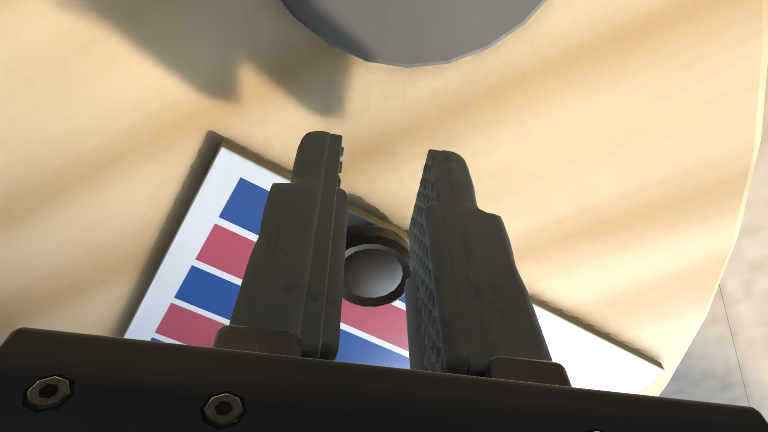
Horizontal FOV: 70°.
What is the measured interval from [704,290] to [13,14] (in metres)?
0.25

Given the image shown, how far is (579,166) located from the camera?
0.18 m

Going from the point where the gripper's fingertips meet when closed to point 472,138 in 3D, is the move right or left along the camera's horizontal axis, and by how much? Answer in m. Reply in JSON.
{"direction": "right", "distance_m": 0.030}

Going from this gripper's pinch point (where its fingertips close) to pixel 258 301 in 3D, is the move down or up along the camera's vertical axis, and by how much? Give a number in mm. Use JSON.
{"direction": "down", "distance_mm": 22}

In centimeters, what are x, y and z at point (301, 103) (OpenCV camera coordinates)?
(-2.5, -3.4, 16.9)

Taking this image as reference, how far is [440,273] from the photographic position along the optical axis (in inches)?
4.09

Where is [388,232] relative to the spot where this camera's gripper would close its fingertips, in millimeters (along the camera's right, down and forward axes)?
(3, 14, 32)

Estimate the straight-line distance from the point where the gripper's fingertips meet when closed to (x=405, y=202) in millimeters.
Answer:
37

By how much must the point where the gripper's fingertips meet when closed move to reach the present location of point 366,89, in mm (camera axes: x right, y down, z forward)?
(-3, -30, 13)

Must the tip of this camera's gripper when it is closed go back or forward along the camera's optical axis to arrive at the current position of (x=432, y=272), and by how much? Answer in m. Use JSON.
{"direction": "back", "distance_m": 0.046}

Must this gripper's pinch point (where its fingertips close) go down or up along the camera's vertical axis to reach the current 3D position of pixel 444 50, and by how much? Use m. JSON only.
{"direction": "up", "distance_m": 0.038}

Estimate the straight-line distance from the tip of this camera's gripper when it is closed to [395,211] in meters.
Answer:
0.04

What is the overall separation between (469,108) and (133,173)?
0.364 feet

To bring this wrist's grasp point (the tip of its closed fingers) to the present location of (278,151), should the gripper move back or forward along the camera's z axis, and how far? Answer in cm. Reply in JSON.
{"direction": "forward", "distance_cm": 2.4}

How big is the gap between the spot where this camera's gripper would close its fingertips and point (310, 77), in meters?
0.04

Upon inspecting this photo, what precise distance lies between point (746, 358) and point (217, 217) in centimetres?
91.9

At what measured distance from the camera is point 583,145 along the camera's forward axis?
178 mm

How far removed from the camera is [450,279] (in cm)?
10.2

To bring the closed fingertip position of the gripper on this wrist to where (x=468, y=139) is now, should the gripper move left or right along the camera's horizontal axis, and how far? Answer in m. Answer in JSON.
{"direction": "right", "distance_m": 0.029}

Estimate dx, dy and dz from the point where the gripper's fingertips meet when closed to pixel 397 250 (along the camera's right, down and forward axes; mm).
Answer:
(6, 20, 30)
